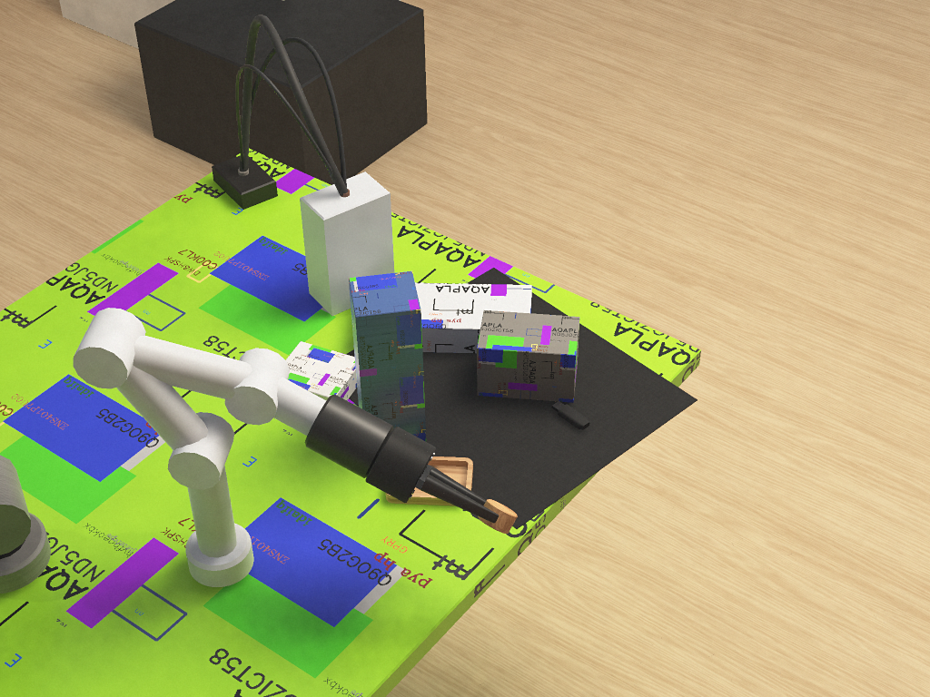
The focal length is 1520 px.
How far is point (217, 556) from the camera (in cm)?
161.4
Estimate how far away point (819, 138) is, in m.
3.428
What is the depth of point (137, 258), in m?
2.067
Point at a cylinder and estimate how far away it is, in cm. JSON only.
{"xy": [503, 516], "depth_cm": 152.3}
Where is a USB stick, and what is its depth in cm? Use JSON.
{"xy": [571, 416], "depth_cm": 180.7}
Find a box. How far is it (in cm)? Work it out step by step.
Pixel: (389, 349)
Endpoints: (355, 361), (422, 356)
Apparent size = sqrt((422 - 355)**2 + (361 - 356)**2) = 67 px
Real size ~ 7.5 cm
Distance from the camera = focal length * real size / apparent size = 1520 * 7.5 / 67 = 170.1 cm
